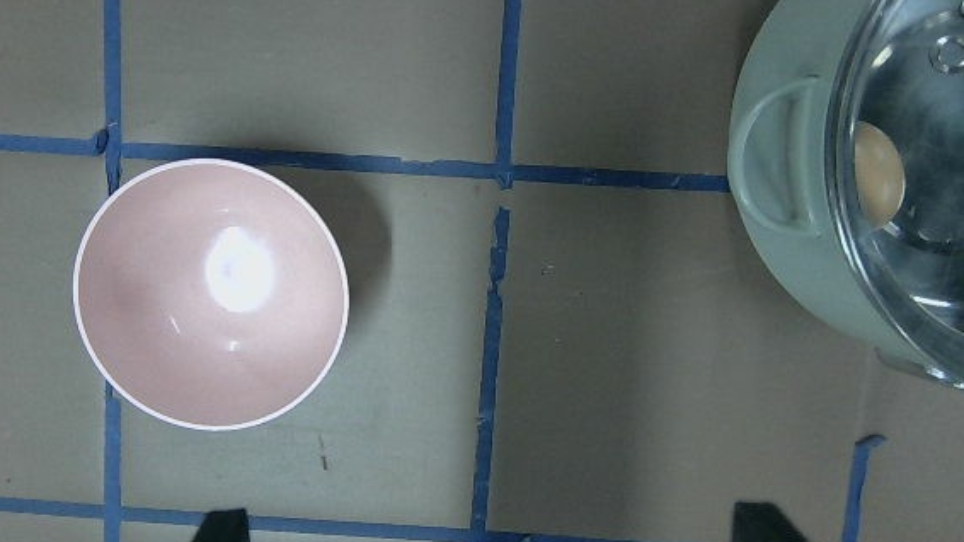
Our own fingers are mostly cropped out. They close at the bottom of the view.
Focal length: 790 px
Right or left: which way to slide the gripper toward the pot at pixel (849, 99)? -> right
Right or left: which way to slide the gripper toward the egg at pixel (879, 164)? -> right
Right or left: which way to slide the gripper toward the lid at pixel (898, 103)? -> right
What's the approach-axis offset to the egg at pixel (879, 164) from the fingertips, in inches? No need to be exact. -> 10
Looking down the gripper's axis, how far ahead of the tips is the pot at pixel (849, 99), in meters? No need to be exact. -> 0.19
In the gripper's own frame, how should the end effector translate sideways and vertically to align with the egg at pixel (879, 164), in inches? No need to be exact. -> 8 to the right, then 3 up
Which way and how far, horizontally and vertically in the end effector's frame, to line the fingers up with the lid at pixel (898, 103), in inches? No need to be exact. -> 10 to the right, then 4 up
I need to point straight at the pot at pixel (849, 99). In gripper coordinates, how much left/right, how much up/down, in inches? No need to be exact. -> 7 to the right, then 4 up
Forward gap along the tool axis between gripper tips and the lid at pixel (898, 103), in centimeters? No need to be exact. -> 29
